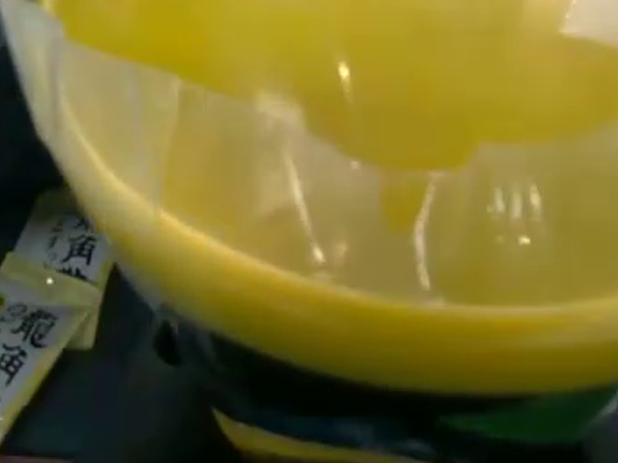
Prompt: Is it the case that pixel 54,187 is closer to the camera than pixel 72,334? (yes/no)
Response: No

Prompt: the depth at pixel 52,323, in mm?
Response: 564

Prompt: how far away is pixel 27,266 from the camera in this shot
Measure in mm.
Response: 614

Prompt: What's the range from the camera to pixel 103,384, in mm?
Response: 540

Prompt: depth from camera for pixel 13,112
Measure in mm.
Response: 593

